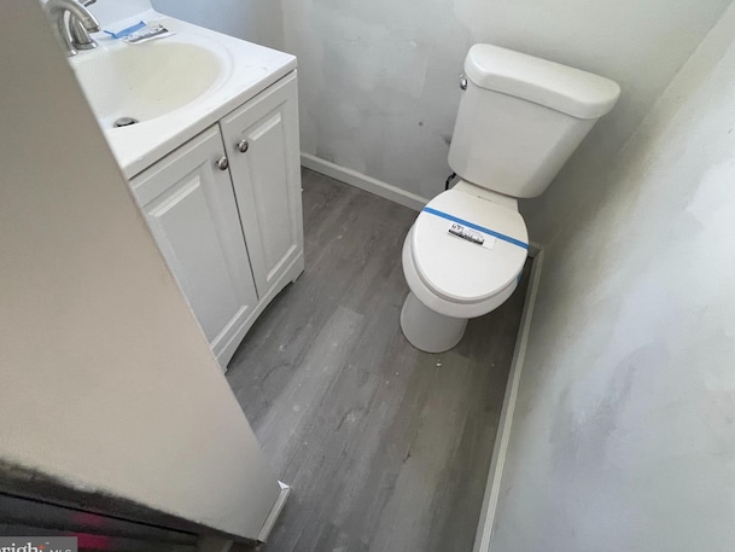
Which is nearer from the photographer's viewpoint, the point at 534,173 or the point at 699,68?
the point at 699,68

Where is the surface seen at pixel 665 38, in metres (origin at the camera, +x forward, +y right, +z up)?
(1.11, 0.80, 0.64)

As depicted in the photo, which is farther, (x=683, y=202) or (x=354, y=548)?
(x=354, y=548)

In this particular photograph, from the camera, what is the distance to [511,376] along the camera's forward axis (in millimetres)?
1383

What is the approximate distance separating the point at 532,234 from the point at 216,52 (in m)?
1.32

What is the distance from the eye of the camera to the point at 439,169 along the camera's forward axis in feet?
5.72

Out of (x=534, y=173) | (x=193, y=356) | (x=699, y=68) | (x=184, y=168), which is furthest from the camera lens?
(x=534, y=173)

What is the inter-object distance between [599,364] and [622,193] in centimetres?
55

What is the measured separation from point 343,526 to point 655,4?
160 cm

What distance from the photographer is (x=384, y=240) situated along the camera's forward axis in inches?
70.4

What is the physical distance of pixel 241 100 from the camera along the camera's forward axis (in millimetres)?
909

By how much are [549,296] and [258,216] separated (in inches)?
37.9

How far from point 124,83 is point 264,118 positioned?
0.36 m

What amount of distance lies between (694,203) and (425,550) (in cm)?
101

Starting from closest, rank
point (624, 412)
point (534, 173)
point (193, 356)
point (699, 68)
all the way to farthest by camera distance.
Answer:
point (193, 356), point (624, 412), point (699, 68), point (534, 173)

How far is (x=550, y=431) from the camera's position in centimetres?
89

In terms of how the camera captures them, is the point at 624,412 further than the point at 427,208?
No

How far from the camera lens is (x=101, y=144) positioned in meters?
0.26

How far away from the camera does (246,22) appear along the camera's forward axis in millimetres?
1499

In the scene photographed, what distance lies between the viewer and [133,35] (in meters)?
1.04

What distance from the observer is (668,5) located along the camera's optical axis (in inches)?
42.1

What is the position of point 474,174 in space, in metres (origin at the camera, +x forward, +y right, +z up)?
(1.39, 0.36, 0.34)

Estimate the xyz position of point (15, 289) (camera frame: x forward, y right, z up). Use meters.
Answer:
(0.24, -0.21, -0.01)
